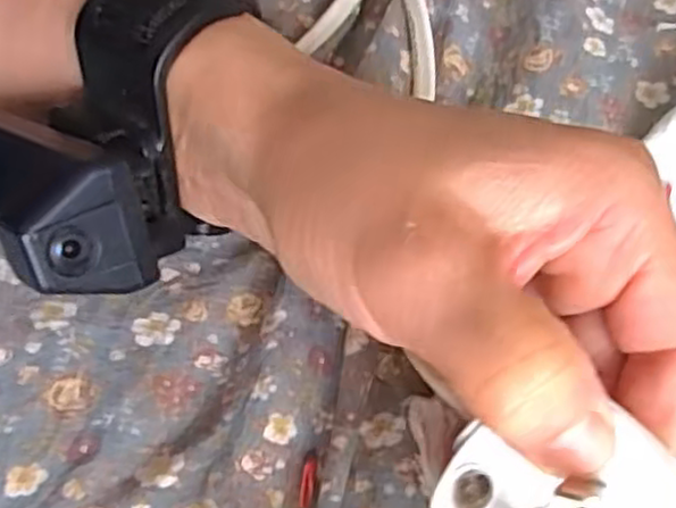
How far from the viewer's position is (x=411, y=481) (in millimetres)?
205

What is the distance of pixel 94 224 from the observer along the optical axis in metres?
0.192

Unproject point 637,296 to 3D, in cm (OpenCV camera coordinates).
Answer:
(6.5, 0.9, 16.1)

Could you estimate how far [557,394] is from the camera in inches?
5.24

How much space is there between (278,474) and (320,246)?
0.071 meters

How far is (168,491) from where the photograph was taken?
194 mm

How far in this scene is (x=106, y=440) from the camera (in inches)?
8.01

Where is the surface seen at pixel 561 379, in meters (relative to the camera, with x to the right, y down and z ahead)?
(0.040, 0.022, 0.132)

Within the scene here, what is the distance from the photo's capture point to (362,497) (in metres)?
0.201

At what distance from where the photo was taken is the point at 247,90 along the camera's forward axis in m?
0.192

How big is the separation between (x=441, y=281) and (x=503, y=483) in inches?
1.80

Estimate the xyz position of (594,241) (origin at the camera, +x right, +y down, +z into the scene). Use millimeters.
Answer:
(54, -2, 158)

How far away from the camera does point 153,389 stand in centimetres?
21.3

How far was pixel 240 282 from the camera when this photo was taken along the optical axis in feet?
0.792
